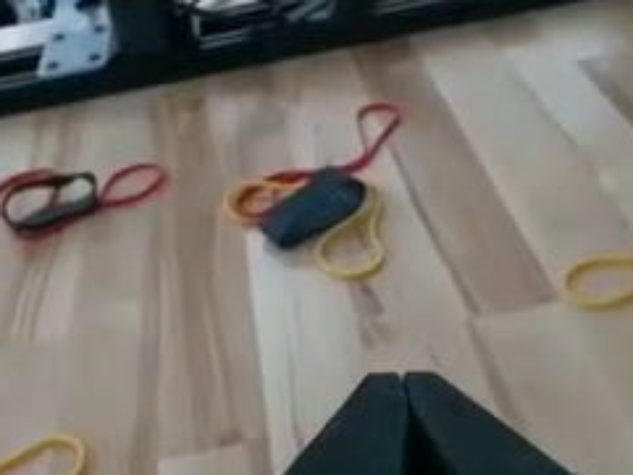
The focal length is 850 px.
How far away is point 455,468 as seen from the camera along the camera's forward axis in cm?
7.6

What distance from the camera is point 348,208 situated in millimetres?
432

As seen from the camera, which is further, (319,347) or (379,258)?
(379,258)

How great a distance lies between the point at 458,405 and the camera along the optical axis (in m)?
0.09

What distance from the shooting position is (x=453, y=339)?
0.35 metres

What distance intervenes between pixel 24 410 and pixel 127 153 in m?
0.21

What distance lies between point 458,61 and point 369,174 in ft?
0.46

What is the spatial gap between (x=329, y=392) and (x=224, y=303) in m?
0.08

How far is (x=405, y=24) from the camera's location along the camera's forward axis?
0.61 meters

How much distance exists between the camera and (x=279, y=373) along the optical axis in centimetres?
35.6

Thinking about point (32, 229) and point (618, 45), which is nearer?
point (32, 229)

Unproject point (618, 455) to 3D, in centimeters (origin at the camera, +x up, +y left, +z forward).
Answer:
(-7.7, -10.7, 29.5)

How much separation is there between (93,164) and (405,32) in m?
0.24

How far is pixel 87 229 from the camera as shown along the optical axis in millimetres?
470

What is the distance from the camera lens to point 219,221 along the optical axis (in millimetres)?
454

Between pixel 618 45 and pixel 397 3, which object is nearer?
pixel 618 45

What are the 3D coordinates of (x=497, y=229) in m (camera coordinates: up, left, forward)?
(0.004, -0.088, 0.412)
